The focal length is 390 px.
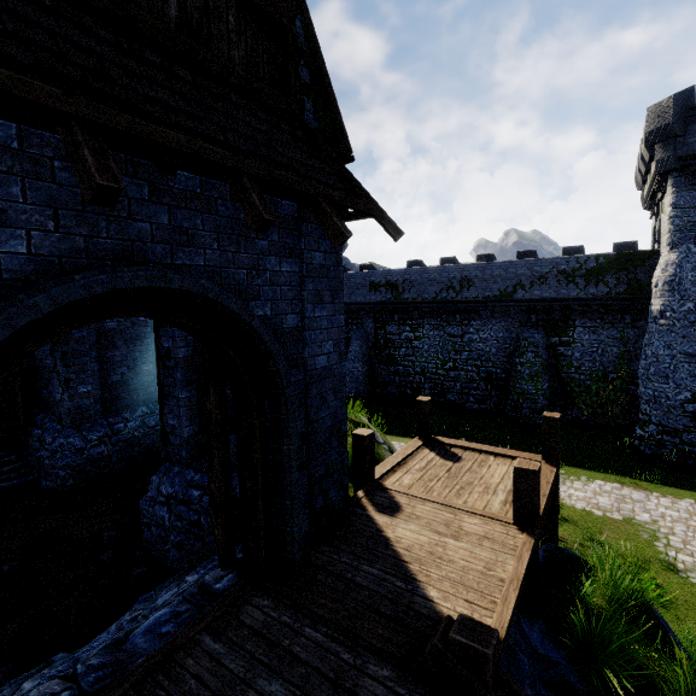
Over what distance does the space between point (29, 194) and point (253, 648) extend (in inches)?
183

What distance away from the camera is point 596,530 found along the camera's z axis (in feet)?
41.7

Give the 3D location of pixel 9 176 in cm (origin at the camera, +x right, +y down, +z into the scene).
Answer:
(-238, -121, 268)

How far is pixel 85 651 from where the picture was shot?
4.65 m

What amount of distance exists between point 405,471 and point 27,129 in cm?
802

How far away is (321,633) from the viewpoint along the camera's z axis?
4308 mm

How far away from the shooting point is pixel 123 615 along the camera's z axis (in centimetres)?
599

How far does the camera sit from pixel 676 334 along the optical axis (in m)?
18.2

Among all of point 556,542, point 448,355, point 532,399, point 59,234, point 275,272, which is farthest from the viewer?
point 448,355

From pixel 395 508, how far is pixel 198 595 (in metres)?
3.26

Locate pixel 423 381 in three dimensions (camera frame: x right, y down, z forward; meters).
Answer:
(5.88, 2.56, 29.98)

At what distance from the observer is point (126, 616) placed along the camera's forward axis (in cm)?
577

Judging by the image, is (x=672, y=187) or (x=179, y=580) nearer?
(x=179, y=580)

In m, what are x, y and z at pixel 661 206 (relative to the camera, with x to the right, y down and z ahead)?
(17.33, -7.83, 20.89)

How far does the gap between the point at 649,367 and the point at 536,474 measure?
18.1 meters

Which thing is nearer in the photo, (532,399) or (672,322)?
(672,322)

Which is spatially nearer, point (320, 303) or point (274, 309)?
point (274, 309)

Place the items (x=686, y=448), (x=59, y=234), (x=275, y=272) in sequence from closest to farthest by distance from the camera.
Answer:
(x=59, y=234)
(x=275, y=272)
(x=686, y=448)

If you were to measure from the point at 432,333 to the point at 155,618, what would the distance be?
26.3m

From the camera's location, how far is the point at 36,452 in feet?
34.9

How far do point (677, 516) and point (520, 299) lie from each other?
14555 millimetres

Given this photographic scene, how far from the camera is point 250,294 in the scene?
14.9ft

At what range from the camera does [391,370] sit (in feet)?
103
